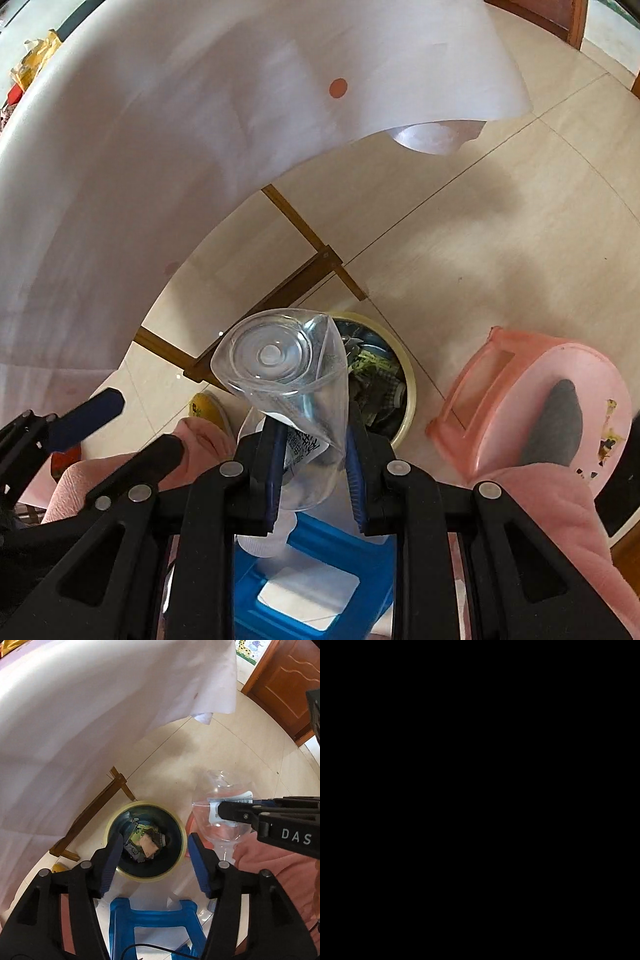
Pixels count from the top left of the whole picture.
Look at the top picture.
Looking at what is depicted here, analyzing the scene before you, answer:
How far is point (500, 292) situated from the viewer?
0.618 m

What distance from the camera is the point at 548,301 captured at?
0.573 m

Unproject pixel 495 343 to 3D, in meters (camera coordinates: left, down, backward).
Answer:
(-0.356, 0.044, -0.537)

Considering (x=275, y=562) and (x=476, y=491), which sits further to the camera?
(x=275, y=562)

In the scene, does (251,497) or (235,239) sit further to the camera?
(235,239)

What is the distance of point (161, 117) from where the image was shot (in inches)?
3.81

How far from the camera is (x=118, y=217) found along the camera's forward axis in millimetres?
124

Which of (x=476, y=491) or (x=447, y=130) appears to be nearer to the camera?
(x=476, y=491)

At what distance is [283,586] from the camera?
610 mm

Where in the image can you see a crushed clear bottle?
(292, 373)

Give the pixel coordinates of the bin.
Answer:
[404, 389]

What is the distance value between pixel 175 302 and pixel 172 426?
0.411 meters

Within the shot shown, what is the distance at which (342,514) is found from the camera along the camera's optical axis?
630 mm

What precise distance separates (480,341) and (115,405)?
67.9 centimetres

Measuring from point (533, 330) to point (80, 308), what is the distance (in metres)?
0.779

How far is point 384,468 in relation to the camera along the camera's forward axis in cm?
7.3

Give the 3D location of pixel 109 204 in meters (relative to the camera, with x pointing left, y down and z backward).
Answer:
(0.102, -0.059, -0.113)

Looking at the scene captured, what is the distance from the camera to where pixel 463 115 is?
0.145 m

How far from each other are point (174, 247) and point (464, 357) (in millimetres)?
629
